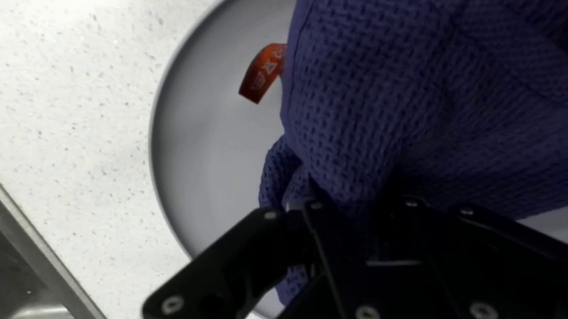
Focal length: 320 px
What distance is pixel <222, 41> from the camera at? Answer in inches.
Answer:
I'd say 6.5 in.
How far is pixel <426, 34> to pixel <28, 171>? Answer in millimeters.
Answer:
About 295 mm, straight-line.
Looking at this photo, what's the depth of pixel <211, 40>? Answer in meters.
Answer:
Estimated at 0.166 m.
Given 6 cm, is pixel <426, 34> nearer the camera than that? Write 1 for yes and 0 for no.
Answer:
0
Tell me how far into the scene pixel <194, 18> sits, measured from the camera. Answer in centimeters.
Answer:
Looks like 17.5 cm.
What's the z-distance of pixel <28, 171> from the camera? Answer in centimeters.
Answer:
Looks like 25.5 cm.
